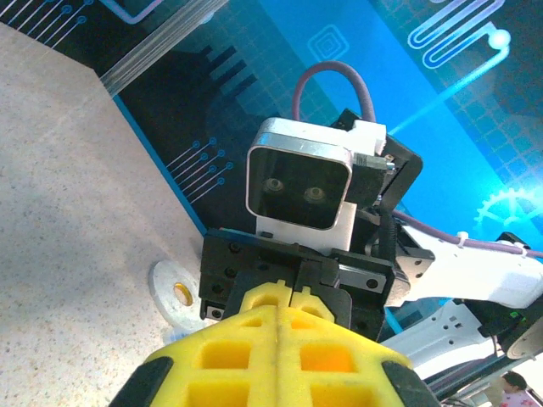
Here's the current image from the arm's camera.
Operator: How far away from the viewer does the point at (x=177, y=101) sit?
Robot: Approximately 0.816 meters
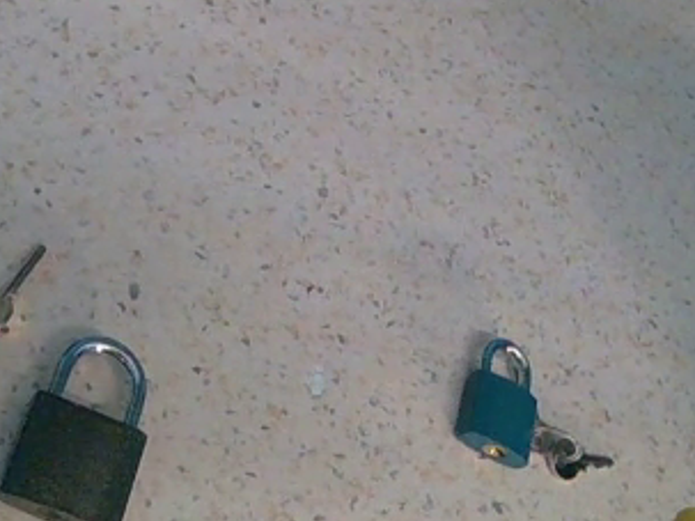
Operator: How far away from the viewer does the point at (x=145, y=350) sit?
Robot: Approximately 0.254 meters
